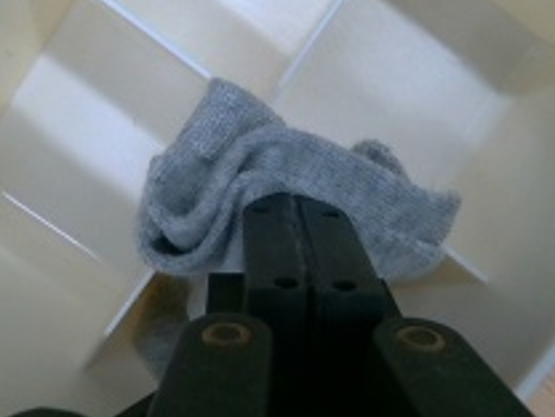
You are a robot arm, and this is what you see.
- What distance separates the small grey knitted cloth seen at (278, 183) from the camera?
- 0.102 m
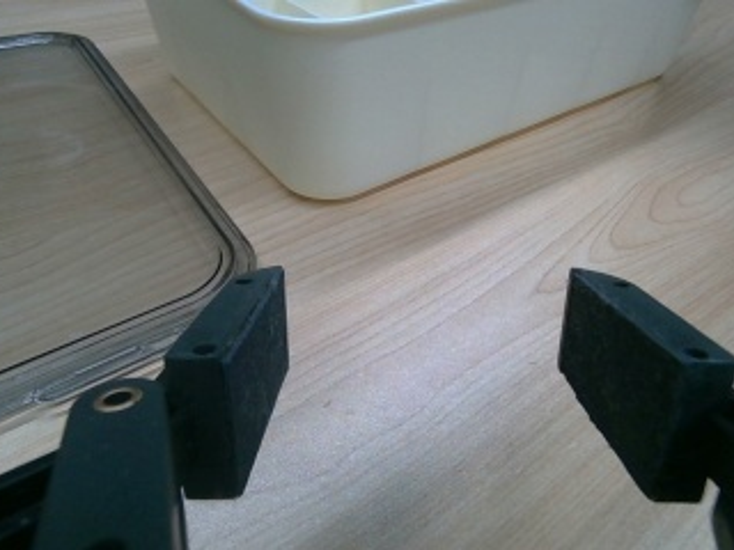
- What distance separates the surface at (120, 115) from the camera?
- 0.266 m
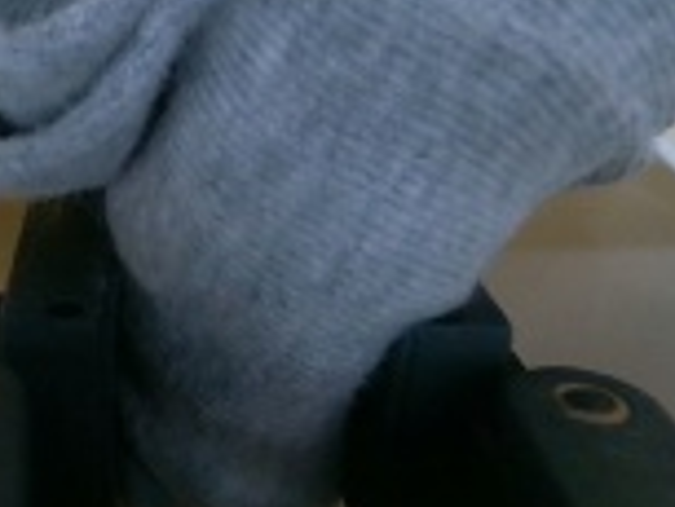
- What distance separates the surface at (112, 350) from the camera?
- 0.078 m
